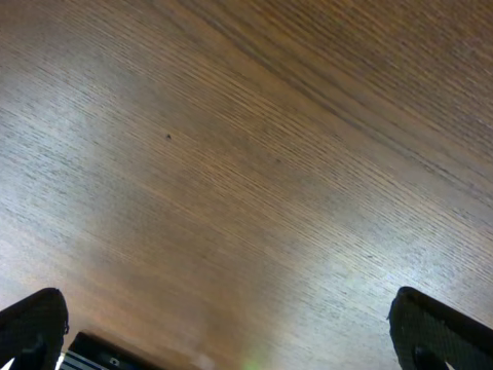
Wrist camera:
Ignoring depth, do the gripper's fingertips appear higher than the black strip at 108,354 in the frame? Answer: yes
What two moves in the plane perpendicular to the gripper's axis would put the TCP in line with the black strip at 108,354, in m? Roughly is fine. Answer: left by 0.13 / down by 0.23
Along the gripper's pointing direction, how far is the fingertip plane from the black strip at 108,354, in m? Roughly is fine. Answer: 0.16
